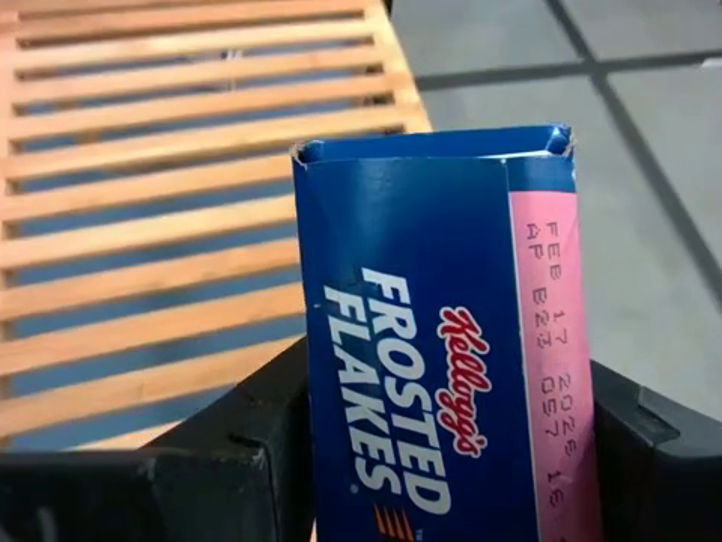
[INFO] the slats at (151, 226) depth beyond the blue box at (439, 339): 19.9 centimeters
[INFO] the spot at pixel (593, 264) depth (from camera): 139.8 centimeters
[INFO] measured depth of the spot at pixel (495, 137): 6.5 centimeters
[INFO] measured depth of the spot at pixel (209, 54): 31.9 centimeters
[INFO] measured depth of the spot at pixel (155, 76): 30.6 centimeters
